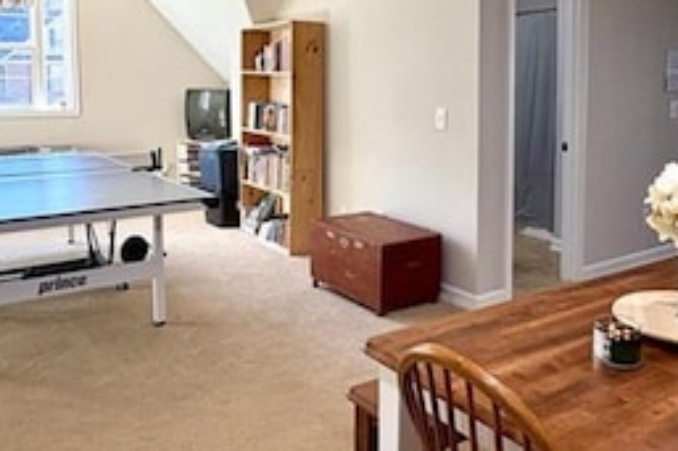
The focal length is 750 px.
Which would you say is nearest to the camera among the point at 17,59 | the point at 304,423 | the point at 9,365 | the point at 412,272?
the point at 304,423

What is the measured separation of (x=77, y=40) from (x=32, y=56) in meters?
0.43

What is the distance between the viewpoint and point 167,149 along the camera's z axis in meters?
7.87

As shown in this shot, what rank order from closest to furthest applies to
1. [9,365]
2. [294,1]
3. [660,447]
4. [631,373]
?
[660,447] < [631,373] < [9,365] < [294,1]

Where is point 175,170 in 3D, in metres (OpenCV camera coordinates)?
(-1.67, -0.58, 7.81)

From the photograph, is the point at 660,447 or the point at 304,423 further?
the point at 304,423

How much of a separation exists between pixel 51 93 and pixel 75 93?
217mm

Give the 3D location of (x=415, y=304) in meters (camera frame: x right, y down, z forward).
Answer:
(0.45, 0.45, 4.36)

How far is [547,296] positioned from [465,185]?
90.4 inches

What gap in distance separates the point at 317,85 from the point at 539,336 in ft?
13.0

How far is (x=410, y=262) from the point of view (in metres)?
4.26

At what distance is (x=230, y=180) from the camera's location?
6.65 metres

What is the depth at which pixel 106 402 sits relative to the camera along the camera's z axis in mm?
3154

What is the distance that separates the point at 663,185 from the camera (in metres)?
1.68

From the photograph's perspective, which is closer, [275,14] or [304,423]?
[304,423]

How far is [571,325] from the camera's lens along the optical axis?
1774mm

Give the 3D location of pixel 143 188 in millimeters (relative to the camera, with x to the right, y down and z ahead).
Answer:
(-1031, -201, 4050)

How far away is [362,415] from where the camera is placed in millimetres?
2128

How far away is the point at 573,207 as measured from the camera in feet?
15.6

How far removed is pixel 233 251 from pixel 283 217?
0.47 m

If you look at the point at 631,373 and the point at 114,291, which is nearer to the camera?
the point at 631,373

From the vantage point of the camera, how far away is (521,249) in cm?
577

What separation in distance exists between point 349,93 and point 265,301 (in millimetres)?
1645
